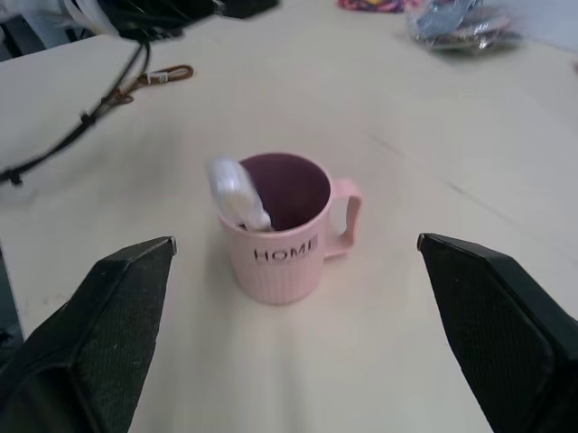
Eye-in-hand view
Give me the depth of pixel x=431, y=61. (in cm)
Approximately 53.5 centimeters.
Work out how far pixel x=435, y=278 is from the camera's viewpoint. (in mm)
Approximately 92 millimeters.
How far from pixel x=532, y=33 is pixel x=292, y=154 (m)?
Approximately 0.554 meters.
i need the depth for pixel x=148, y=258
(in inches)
Approximately 3.3 inches.
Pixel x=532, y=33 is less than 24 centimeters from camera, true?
No.
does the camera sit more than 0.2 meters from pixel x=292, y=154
Yes.
